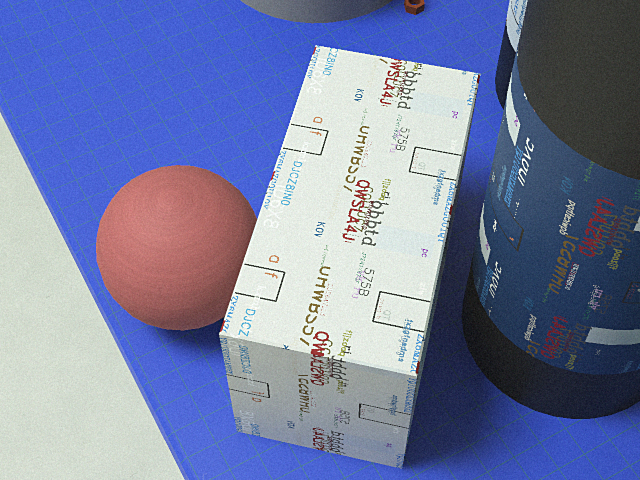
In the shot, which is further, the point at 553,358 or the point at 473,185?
the point at 473,185

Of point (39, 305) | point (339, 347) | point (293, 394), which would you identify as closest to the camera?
point (339, 347)

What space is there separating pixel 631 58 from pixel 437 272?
12.1 cm

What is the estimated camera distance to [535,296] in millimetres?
356

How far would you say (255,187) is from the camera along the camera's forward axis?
47.9 centimetres

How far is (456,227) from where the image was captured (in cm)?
46.6

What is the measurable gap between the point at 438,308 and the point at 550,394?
0.211 feet

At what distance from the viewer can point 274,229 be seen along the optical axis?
1.202 ft

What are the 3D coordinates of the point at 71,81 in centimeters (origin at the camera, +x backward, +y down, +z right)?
(-51.6, -7.9, -12.3)

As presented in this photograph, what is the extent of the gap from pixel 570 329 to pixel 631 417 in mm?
78

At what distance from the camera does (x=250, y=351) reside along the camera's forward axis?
0.349 m

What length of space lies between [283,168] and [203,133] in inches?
4.93

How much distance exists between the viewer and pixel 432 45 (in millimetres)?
528

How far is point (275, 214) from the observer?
1.214 feet

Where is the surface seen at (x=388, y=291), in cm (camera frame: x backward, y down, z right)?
(-35.2, 1.7, 2.3)

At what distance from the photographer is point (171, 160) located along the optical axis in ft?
1.600
